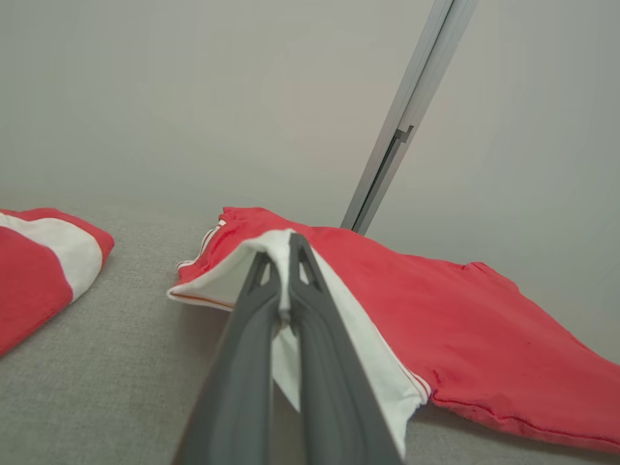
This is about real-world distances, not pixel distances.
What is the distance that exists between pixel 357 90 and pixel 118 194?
50.8 centimetres

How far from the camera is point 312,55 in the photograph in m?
0.539

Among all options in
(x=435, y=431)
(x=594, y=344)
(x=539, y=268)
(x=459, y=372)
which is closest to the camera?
(x=435, y=431)

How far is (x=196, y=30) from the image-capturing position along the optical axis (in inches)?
19.58

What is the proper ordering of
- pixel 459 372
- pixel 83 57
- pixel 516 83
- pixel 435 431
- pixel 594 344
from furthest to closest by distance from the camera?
pixel 516 83 → pixel 83 57 → pixel 594 344 → pixel 459 372 → pixel 435 431

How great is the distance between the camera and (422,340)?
0.867 feet

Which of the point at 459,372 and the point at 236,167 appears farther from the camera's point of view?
the point at 236,167

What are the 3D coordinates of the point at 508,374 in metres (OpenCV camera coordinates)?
(0.161, 0.115, 0.265)

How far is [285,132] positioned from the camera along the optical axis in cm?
60.1

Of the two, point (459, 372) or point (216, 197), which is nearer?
point (459, 372)

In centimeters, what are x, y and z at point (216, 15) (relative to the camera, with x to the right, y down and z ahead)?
(-15.0, -35.1, 49.1)

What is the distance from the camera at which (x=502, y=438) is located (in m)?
0.224

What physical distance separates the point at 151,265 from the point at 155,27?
43.7 centimetres

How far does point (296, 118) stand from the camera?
0.589 metres

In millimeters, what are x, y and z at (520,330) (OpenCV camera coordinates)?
(203, 95, 315)

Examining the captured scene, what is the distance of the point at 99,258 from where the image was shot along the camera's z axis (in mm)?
235

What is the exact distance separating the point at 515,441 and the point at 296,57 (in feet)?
1.870

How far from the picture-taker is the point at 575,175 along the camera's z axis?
71.3cm

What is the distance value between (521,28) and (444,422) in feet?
2.158

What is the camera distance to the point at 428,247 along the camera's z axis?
2.546ft

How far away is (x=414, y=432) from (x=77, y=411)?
0.196m

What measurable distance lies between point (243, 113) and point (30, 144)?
408 mm

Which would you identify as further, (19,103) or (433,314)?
(19,103)
